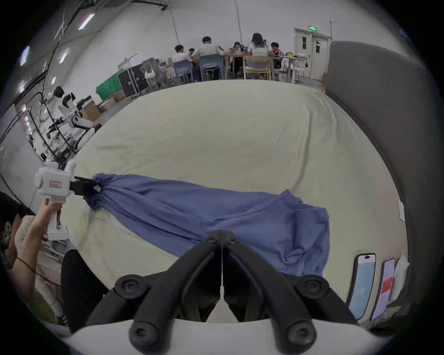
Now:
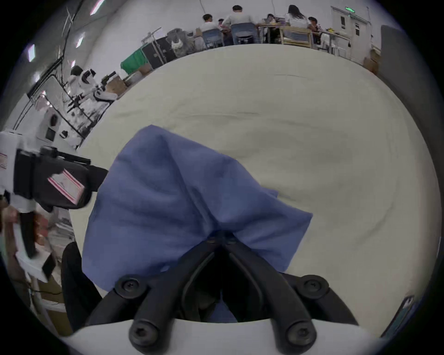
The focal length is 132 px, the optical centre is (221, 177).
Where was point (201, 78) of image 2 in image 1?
[171, 121]
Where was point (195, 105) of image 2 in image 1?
[167, 146]
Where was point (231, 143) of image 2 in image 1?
[189, 170]
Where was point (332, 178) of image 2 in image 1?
[241, 180]
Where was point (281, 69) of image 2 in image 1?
[227, 111]
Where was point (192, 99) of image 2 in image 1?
[165, 141]
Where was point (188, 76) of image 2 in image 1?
[160, 118]
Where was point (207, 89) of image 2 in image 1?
[175, 133]
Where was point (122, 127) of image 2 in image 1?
[111, 158]
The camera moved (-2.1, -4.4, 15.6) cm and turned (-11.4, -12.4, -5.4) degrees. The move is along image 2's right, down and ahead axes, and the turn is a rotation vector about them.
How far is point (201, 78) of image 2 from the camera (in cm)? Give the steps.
Same point in image 1: (171, 121)
Lens distortion: too large to triangulate
Estimated depth ≈ 35.1 cm
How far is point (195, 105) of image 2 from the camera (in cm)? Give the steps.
Same point in image 1: (167, 146)
Lens distortion: too large to triangulate
Estimated depth ≈ 25.9 cm
